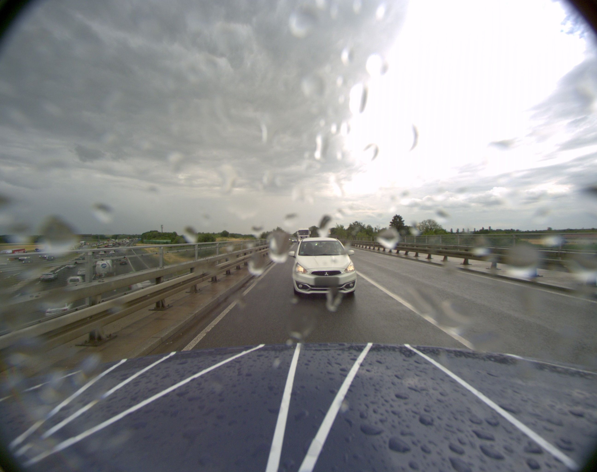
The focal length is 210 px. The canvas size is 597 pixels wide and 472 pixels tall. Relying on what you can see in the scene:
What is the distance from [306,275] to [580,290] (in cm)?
710

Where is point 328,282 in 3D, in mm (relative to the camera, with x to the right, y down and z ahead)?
(715, 1088, 5191)

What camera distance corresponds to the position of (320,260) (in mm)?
5978

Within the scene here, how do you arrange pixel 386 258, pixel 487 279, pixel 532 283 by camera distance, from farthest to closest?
pixel 386 258, pixel 487 279, pixel 532 283

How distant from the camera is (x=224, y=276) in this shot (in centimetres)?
812

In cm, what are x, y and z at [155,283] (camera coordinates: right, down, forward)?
(-281, 88, 409)

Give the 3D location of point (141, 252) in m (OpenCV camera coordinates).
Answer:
(-3.96, 0.37, 5.25)

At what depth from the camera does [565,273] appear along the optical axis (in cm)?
554

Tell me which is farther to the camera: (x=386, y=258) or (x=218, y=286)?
(x=386, y=258)

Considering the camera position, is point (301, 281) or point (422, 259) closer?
point (301, 281)

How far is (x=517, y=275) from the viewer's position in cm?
736

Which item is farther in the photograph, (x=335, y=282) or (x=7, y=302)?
(x=335, y=282)

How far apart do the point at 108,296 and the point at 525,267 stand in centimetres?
1049

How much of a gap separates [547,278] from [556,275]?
1414 millimetres

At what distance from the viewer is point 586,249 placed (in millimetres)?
30846

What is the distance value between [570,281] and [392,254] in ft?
31.7

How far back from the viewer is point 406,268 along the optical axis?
9.85 m

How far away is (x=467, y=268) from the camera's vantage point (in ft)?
29.6

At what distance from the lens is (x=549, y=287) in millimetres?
5779

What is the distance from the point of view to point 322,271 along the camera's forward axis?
5.31 m

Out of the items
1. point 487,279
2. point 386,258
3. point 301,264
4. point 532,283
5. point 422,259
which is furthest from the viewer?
point 386,258

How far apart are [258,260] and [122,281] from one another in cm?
937

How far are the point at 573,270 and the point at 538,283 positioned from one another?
3.25 feet
